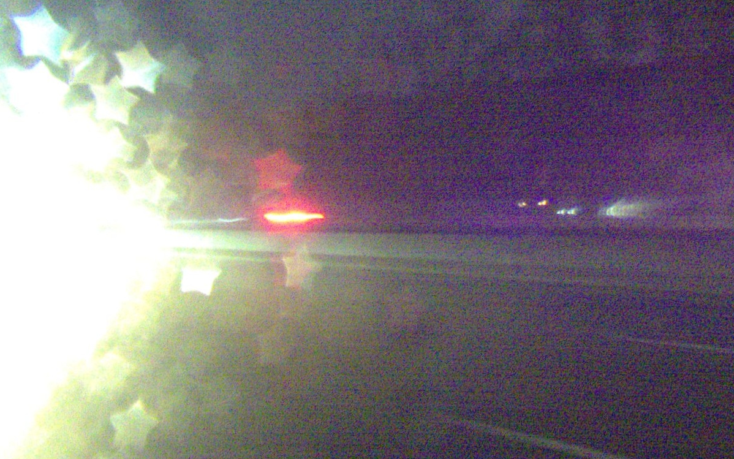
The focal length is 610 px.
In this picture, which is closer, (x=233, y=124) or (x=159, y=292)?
(x=159, y=292)

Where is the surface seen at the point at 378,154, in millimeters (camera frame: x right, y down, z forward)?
(993, -6484, 54052)

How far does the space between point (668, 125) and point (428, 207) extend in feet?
50.8

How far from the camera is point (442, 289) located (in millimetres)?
12015

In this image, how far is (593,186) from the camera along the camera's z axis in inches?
1543

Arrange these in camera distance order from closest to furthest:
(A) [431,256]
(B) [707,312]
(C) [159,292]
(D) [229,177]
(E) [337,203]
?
(B) [707,312] → (C) [159,292] → (A) [431,256] → (E) [337,203] → (D) [229,177]

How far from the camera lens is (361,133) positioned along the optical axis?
186ft

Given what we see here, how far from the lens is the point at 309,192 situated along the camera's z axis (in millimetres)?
54751

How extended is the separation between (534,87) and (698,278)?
120ft

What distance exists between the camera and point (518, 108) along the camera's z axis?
4335 cm

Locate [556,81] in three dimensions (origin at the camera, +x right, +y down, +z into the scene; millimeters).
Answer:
(16007, -12282, 52776)

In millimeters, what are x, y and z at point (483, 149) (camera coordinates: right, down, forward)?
(8240, -5573, 44258)

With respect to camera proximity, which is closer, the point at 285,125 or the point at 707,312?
the point at 707,312

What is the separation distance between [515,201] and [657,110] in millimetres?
11281

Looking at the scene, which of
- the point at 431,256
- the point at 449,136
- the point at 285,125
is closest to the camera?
the point at 431,256

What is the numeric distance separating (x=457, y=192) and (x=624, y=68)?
1605cm

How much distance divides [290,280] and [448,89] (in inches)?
1599

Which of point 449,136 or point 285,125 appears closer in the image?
point 449,136

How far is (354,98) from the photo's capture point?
2205 inches

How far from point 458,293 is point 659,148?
1233 inches

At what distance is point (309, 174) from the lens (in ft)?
180

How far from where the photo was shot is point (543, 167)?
4153cm

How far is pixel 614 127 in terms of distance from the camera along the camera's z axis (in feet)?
125
